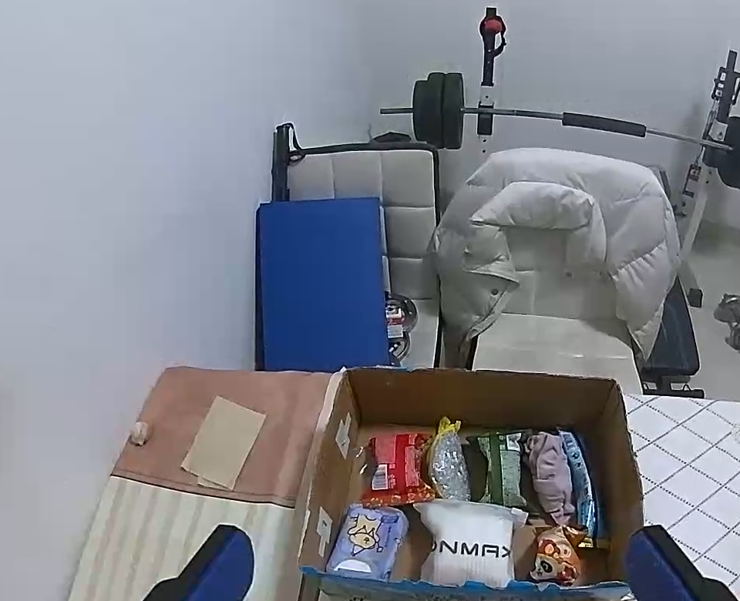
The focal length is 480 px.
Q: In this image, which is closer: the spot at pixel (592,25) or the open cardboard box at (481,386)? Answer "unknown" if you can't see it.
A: The open cardboard box at (481,386), by the look of it.
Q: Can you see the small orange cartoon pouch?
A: Yes
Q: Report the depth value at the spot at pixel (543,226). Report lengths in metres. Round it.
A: 1.02 m.
